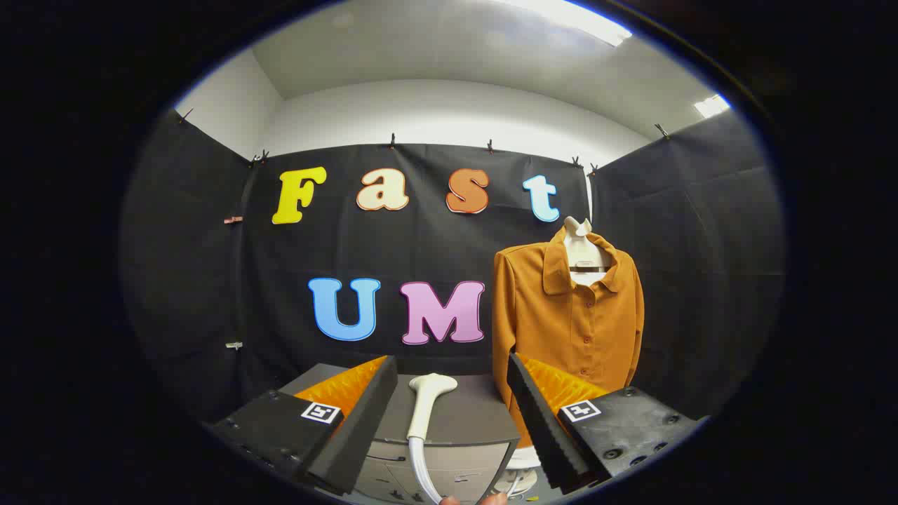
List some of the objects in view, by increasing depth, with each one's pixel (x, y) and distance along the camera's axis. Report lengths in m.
1. orange shirt: [593, 333], 0.435 m
2. white garment steamer: [428, 388], 0.465 m
3. white garment hanger: [588, 263], 0.475 m
4. yellow letter F: [297, 186], 0.846 m
5. blue letter U: [324, 290], 0.850 m
6. purple letter M: [462, 307], 0.952 m

